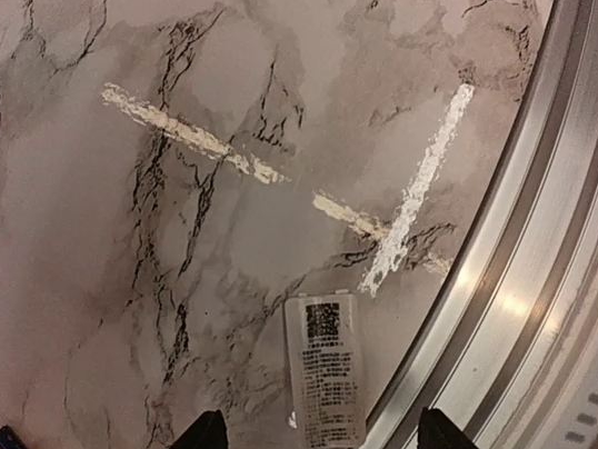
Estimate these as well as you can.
Query: Where along the depth axis is the spot at (157, 161), counting from the camera in mm? Roughly is fine.
Result: ~116 mm.
Query: What's the depth to the spot at (300, 323) in mm? Roughly is fine.
Result: ~117 mm.
Query: How much distance separates the camera from the spot at (318, 275) in mm? Roughly is fine.
Result: ~119 mm.
Query: Now find how far the spot at (157, 161) is from the spot at (588, 282). [mm] Roughly is fine.
Result: ~172 mm.
